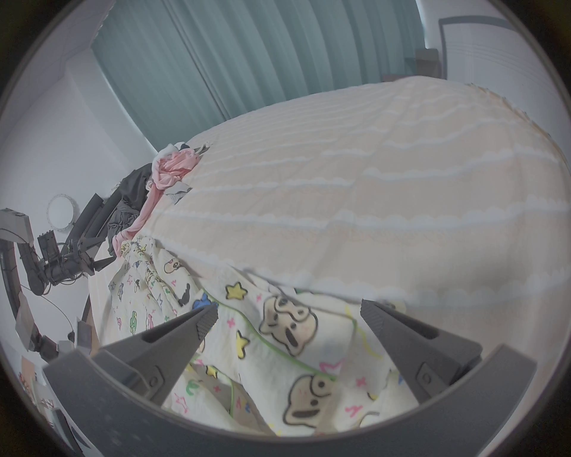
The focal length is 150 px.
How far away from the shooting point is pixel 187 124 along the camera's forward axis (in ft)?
4.527

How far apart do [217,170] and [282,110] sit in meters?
0.497

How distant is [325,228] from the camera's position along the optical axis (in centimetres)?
17.3

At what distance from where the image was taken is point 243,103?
1119 mm

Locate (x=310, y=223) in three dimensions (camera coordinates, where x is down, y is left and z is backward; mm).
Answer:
(-7, -30, -186)

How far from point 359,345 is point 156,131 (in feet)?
8.851

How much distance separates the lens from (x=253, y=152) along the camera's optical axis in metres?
0.388

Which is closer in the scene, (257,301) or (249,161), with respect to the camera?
(257,301)

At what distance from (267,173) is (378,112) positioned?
310 mm

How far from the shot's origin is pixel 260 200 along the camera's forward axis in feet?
0.813

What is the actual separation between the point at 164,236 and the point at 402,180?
45.7cm

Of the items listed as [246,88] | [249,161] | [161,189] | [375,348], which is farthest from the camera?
[246,88]

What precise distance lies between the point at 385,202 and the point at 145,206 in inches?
26.64

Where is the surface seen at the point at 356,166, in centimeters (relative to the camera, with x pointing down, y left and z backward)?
(-9.3, -10.8, -21.1)

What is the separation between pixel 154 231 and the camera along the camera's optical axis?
338mm

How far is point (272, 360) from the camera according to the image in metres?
0.085

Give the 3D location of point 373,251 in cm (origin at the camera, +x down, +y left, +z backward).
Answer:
(2.2, -8.5, -13.6)

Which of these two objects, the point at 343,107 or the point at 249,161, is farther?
the point at 343,107

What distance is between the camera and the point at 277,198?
234mm

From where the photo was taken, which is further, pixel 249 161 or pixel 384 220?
pixel 249 161

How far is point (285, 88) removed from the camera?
37.48 inches

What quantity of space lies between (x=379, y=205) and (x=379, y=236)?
4.1 cm

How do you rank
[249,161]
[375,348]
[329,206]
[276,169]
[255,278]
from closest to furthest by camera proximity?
[375,348] < [255,278] < [329,206] < [276,169] < [249,161]
